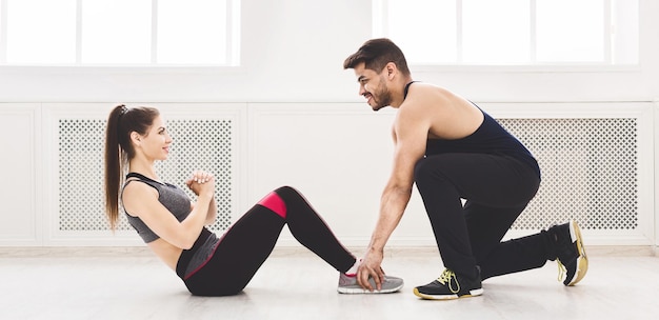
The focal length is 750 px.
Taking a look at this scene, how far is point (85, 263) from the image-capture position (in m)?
3.66

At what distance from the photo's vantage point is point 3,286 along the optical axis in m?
2.87

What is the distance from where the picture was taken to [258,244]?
2.44 metres

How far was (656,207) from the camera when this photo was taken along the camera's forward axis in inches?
156

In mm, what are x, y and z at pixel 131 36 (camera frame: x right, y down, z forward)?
(-1205, -751, 4539)

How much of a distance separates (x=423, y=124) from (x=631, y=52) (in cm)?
240

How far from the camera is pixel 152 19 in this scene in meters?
4.46

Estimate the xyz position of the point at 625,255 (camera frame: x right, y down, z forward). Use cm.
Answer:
(157, 50, 396)

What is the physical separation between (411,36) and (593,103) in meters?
1.14

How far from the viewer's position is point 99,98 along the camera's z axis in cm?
408

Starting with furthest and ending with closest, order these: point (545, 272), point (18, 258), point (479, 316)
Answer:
point (18, 258), point (545, 272), point (479, 316)

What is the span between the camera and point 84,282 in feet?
9.72

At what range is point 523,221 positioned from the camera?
4043 millimetres

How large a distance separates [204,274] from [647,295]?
4.94 ft

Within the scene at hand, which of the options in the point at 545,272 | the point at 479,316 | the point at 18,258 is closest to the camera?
the point at 479,316

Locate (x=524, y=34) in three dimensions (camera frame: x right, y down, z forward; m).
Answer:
(1.19, -0.76, 4.54)

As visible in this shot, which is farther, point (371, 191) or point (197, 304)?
point (371, 191)

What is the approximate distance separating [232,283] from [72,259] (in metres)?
1.69

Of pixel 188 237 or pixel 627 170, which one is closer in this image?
pixel 188 237

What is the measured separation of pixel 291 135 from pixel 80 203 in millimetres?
1190

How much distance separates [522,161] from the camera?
261cm

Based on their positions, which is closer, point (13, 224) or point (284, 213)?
point (284, 213)

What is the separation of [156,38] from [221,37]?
39cm
